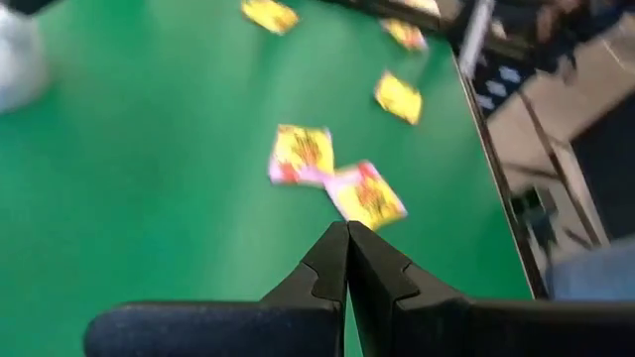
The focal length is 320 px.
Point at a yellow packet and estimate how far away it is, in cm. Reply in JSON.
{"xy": [398, 97], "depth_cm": 51.3}
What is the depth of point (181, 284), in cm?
28.4
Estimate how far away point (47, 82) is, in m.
0.354
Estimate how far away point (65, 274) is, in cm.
26.3
